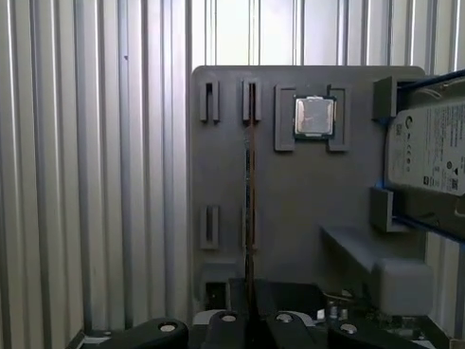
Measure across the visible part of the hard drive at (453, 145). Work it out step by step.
Real size: about 10.0 cm
Opposite edges: (453, 237), (454, 79)
Size in pixels = sqrt((454 - 453)^2 + (237 - 79)^2) = 158 px
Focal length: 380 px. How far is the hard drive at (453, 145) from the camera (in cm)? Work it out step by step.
Distance = focal length * real size / size in pixels = 380 * 10.0 / 158 = 24.1 cm
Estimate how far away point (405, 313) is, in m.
0.204
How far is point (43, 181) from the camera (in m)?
0.342
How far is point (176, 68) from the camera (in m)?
0.332
